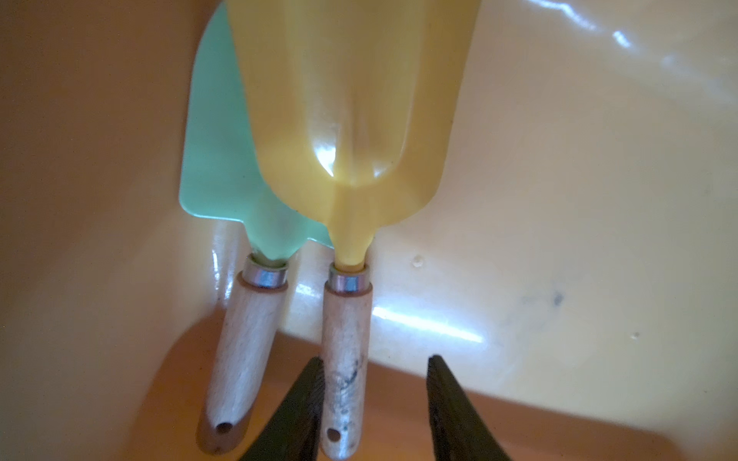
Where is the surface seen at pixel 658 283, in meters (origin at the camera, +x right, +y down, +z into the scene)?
(0.141, 0.028, 0.128)

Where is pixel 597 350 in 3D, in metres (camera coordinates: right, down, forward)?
(0.124, 0.066, 0.142)

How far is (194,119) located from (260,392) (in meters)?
0.135

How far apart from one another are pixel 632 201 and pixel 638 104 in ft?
0.126

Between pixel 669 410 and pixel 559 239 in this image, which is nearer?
pixel 559 239

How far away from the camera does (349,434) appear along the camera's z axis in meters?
0.111

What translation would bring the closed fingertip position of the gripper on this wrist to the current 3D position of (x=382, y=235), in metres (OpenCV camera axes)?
(0.004, -0.045, 0.021)

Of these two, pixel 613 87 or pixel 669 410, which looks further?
pixel 669 410

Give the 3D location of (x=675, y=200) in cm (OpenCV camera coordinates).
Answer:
(13.3, -0.9, 11.3)

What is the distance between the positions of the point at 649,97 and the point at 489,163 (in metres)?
0.062

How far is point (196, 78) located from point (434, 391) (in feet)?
0.379

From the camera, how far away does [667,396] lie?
0.157m

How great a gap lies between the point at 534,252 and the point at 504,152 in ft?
0.157

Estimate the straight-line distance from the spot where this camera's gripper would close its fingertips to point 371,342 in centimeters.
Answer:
4.6

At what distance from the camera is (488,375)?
14.8 cm

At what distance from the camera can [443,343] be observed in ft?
0.458

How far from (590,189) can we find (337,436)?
147mm

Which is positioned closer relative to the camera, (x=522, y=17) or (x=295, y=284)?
(x=522, y=17)

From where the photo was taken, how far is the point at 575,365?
0.146 metres

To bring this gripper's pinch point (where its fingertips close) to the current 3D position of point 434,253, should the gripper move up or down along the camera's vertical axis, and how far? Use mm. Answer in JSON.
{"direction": "up", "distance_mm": 37}

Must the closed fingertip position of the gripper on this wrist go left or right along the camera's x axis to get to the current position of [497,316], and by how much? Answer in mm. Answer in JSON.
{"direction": "right", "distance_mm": 64}

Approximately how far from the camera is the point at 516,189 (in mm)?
110

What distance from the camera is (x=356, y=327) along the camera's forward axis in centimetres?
10.2

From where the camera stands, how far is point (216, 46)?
0.074 meters

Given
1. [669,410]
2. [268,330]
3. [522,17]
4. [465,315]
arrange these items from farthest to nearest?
[669,410] > [465,315] > [268,330] > [522,17]

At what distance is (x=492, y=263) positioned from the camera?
0.122 m

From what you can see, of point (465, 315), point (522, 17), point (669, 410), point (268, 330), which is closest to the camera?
point (522, 17)
